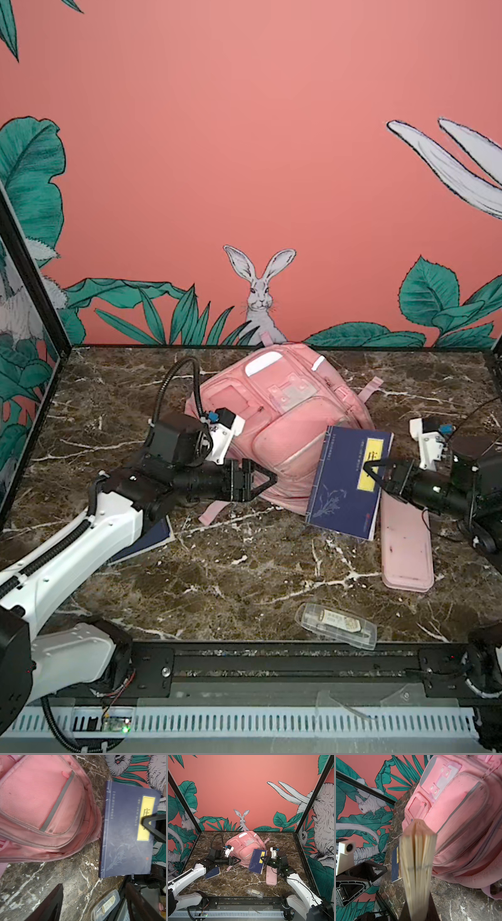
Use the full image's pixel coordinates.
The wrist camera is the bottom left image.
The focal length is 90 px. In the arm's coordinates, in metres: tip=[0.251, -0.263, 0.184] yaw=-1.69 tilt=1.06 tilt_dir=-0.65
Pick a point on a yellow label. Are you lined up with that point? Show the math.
Yellow label: pixel (143, 834)
Where the gripper would land, going straight down: (41, 881)
Gap right in the image ≈ 0.147 m
Gap up in the image ≈ 0.093 m
Image right, in the arm's axes = (cos(yaw), sin(yaw)) = (cos(-1.69), sin(-1.69)) = (-0.119, -0.993)
Image up, in the arm's axes = (-sin(yaw), cos(yaw)) = (0.993, -0.119)
Move = gap right * image right + gap up * image up = 0.147 * (-0.119, -0.993) + 0.093 * (0.993, -0.119) = (0.075, -0.157) m
Target = tip + move = (0.251, -0.263) + (0.075, -0.157) = (0.326, -0.420) m
Length of the move = sqrt(0.075^2 + (-0.157)^2) = 0.174 m
Lined up (within 0.02 m)? 0.174 >= 0.02, so no
